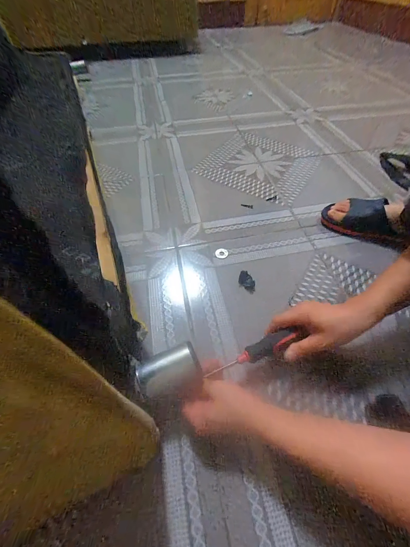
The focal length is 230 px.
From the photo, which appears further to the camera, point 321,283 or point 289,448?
point 321,283

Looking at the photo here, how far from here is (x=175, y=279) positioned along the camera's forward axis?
47.0 cm

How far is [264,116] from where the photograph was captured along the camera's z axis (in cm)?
92.6

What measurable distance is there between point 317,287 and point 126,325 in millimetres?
362

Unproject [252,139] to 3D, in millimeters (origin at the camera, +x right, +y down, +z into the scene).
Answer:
(165, -470, 812)

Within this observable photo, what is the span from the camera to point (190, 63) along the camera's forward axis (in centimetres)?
143.4

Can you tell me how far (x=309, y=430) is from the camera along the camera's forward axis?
25.4 centimetres

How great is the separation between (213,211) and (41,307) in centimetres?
40.6

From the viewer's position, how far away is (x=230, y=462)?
302mm

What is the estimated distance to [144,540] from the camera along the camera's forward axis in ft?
0.870

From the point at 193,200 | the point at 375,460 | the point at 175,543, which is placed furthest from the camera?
the point at 193,200

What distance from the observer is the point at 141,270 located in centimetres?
48.2

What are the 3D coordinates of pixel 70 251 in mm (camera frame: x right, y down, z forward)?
(-226, -36, 390)

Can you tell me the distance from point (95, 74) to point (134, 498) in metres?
1.605

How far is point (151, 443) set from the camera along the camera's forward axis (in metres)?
0.311

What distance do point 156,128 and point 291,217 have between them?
23.70 inches

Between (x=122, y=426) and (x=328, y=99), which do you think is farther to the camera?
(x=328, y=99)

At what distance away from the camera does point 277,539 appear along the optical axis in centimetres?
26.2

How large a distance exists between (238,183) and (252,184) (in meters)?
0.039

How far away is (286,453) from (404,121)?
1.318 m

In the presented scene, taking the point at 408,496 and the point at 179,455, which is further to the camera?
the point at 179,455

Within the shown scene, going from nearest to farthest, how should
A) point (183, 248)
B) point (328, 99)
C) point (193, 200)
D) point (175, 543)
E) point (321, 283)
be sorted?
point (175, 543)
point (321, 283)
point (183, 248)
point (193, 200)
point (328, 99)

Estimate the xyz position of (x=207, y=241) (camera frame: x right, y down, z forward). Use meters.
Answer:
(0.005, -0.073, 0.528)
